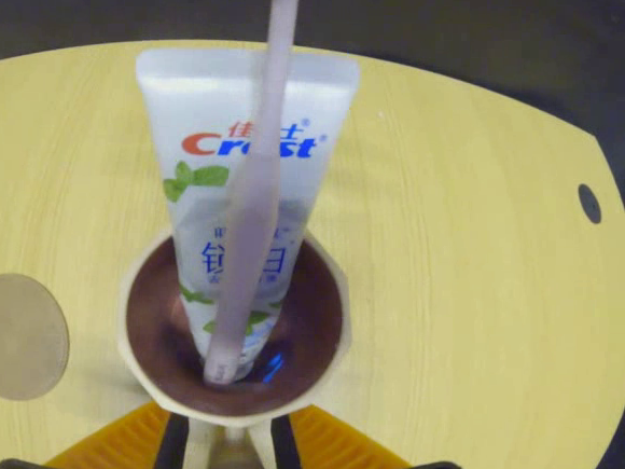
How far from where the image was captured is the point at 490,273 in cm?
30.5

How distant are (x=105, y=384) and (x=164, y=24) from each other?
0.405 m

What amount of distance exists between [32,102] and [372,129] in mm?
343

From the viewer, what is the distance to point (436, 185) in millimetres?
326

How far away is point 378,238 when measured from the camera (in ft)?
0.929

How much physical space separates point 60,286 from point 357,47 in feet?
1.337

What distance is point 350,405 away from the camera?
227 millimetres

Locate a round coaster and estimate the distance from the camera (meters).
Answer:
(13, 336), 0.175 meters

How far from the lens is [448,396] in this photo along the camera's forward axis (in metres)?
0.251

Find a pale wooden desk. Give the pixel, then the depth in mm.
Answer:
[455, 283], 288 mm

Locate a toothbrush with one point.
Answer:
(272,132)

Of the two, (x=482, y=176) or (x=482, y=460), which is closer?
(x=482, y=460)

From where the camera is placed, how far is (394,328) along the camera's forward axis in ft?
0.841

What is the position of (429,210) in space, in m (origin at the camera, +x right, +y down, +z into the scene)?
(0.107, -0.026, 0.311)

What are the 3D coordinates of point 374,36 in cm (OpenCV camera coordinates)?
(8.6, -25.4, 34.4)

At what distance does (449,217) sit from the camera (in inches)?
12.43

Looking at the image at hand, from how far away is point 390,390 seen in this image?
23.7cm

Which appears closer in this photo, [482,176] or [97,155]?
[97,155]

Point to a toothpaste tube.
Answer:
(209, 191)

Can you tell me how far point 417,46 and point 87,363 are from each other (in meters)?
0.481

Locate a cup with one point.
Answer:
(157, 333)
